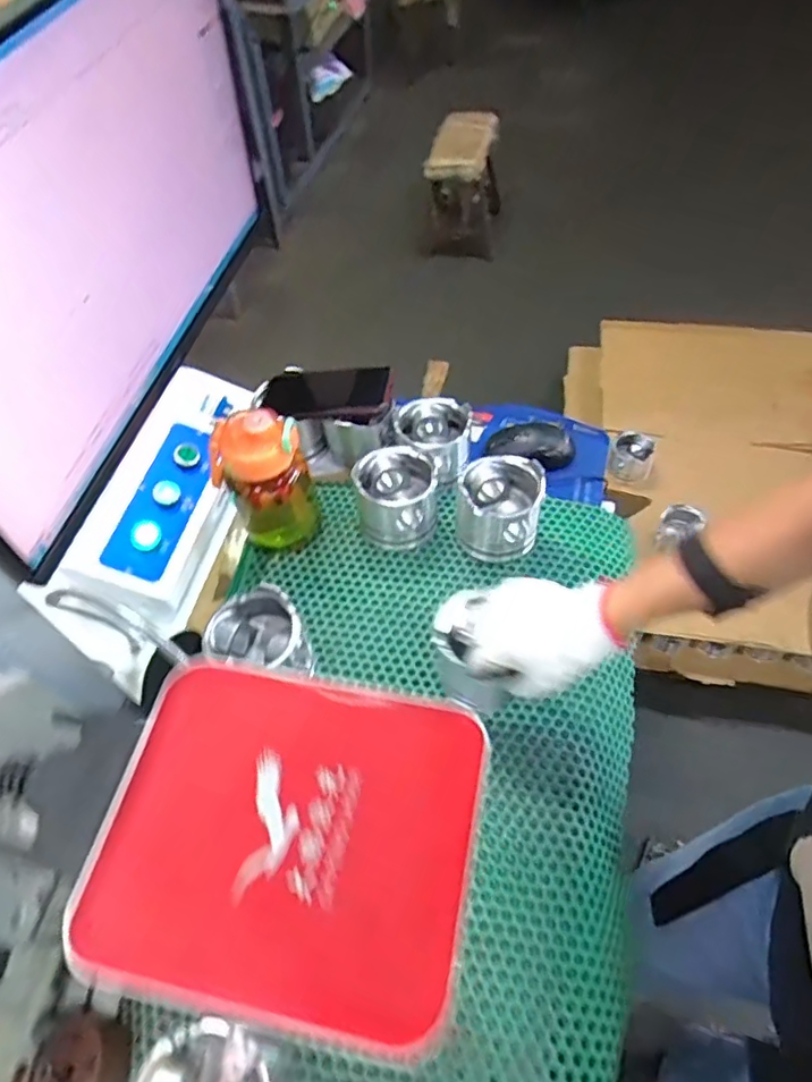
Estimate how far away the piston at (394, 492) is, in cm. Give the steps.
Opposite edges: (394, 446), (394, 551)
Actual size ≈ 11.9 cm
Size in pixels = 551 - 446 = 105 px
Focal length ≈ 670 px
Depth = focal length × actual size / size in pixels = 670 × 11.9 / 105 = 75.9 cm
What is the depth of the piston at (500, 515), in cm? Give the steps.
Opposite edges: (500, 456), (500, 562)
Actual size ≈ 11.7 cm
Size in pixels = 562 - 456 = 106 px
Depth = focal length × actual size / size in pixels = 670 × 11.7 / 106 = 74.0 cm
